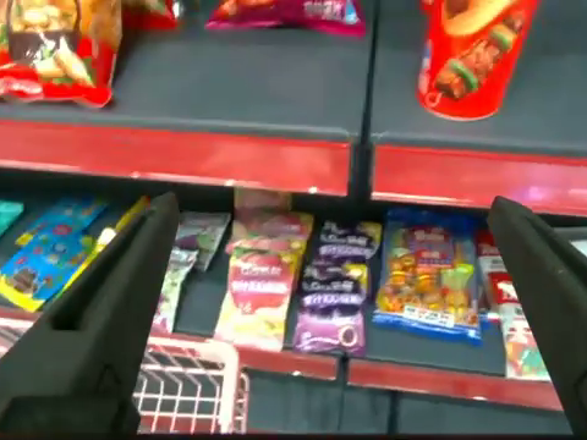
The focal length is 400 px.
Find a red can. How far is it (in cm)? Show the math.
Position in the image: (479, 28)
Edge pixels: (425, 48), (515, 63)
Span in pixels = √((515 − 425)² + (63 − 48)²) = 91 px
True span ≈ 6.1 cm
Depth = focal length × true span ÷ span in pixels = 400 × 6.1 ÷ 91 = 26.8 cm
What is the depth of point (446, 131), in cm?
28.1
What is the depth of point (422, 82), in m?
0.30
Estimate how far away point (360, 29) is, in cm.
39.8
